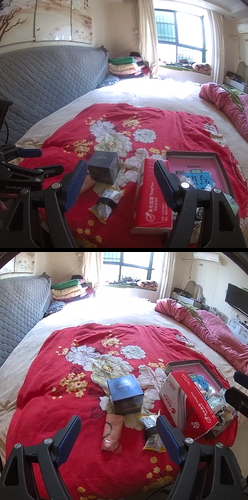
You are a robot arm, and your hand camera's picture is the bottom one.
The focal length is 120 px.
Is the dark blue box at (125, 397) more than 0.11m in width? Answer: No.
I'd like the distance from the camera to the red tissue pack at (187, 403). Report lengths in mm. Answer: Roughly 233mm from the viewpoint.
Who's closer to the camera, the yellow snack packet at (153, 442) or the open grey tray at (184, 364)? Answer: Pretty sure it's the yellow snack packet.
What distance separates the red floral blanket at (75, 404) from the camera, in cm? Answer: Estimated at 29.7cm.
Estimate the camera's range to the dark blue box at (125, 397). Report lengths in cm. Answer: Approximately 25.8cm.
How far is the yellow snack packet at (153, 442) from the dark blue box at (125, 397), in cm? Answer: I get 12.0cm.
